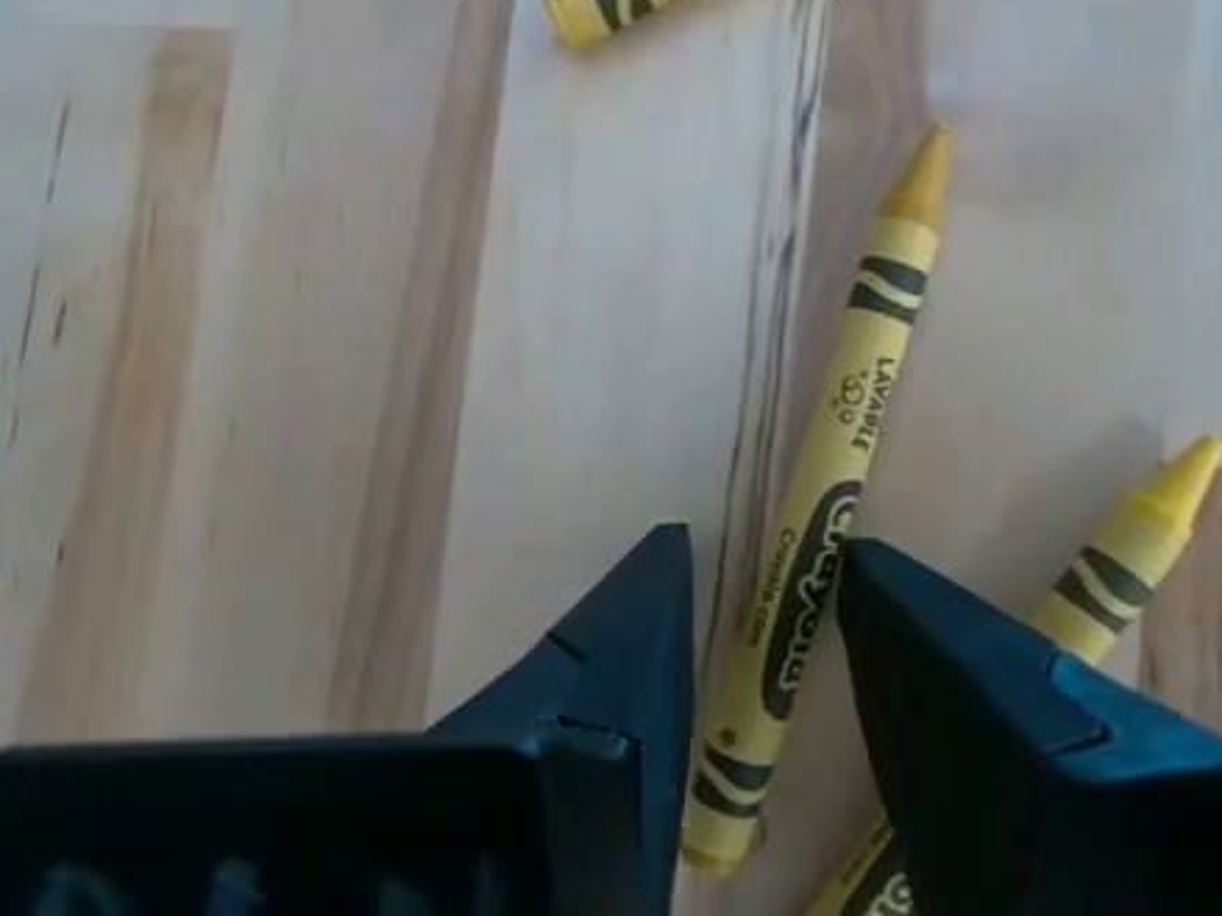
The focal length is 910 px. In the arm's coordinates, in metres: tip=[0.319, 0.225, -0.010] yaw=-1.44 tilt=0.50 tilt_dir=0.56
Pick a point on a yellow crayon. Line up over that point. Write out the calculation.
Yellow crayon: at (836, 444)
Going straight down, the gripper lands at: (791, 570)
Gap right in the image: about 0.006 m
Gap up in the image: about 0.015 m
Image right, in the arm's axes = (cos(yaw), sin(yaw)) = (cos(-1.44), sin(-1.44)) = (0.130, -0.991)
Image up, in the arm's axes = (-sin(yaw), cos(yaw)) = (0.991, 0.130)
Move = gap right * image right + gap up * image up = 0.006 * (0.130, -0.991) + 0.015 * (0.991, 0.130) = (0.016, -0.004) m
Target = tip + move = (0.319, 0.225) + (0.016, -0.004) = (0.335, 0.221) m
Length of the move = sqrt(0.016^2 + (-0.004)^2) = 0.016 m
Lined up to begin with (within 0.02 m)? 0.016 < 0.02, so yes
